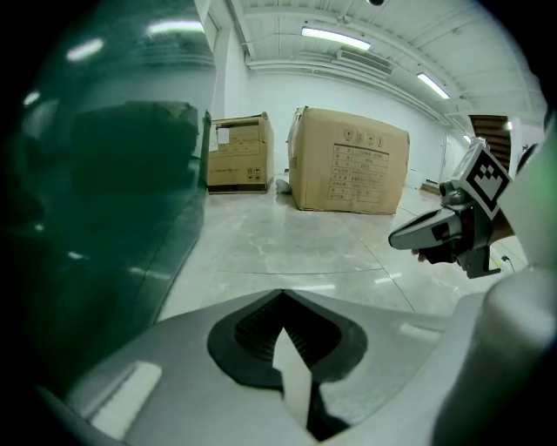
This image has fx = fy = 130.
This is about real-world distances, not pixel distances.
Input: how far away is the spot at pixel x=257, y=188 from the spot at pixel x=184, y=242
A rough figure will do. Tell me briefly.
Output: 27 inches
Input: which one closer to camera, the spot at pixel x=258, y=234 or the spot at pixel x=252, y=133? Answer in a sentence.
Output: The spot at pixel x=258, y=234 is closer to the camera.
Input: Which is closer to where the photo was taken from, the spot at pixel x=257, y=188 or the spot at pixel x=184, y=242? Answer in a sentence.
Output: The spot at pixel x=184, y=242 is closer.
